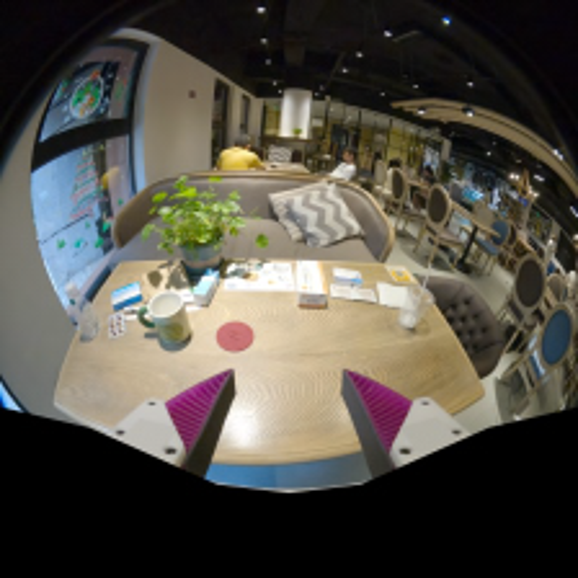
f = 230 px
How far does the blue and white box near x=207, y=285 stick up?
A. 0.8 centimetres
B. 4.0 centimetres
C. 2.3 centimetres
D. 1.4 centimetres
B
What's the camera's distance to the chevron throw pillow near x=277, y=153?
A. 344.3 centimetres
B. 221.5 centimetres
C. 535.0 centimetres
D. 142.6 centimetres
A
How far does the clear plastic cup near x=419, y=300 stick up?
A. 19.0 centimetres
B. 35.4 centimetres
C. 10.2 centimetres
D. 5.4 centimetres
C
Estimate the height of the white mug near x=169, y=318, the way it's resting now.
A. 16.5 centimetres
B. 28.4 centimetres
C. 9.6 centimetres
C
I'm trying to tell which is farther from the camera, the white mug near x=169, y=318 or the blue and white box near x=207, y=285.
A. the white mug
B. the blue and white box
B
